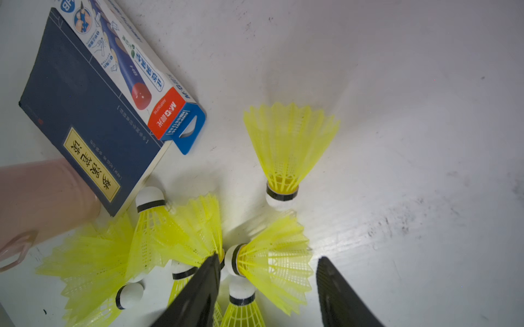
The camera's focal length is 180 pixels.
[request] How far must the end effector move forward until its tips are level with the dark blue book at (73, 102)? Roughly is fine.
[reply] 15 centimeters
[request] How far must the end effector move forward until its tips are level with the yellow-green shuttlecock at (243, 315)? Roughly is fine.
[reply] 3 centimeters
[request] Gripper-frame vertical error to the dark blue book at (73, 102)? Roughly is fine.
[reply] Up: 5 centimeters
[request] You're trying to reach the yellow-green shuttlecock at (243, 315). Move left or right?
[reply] Left
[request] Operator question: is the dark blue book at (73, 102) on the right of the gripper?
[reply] Nope
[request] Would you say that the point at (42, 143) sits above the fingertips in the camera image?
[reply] Yep
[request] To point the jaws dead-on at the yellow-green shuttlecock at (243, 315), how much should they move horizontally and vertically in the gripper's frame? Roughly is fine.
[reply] Left: 2 centimeters / down: 11 centimeters
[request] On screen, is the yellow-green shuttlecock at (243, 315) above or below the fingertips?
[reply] Below
